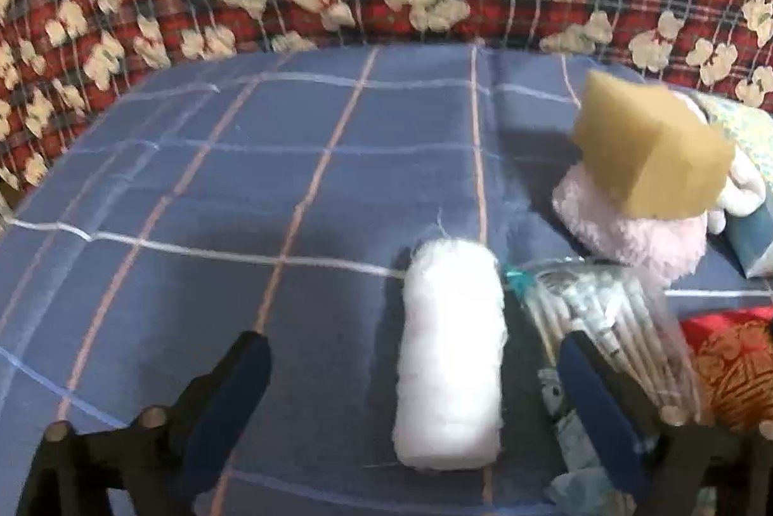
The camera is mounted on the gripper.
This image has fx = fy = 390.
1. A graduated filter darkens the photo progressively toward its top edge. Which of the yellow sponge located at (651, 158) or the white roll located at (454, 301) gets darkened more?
The yellow sponge
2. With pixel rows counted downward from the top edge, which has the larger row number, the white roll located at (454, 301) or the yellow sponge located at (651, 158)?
The white roll
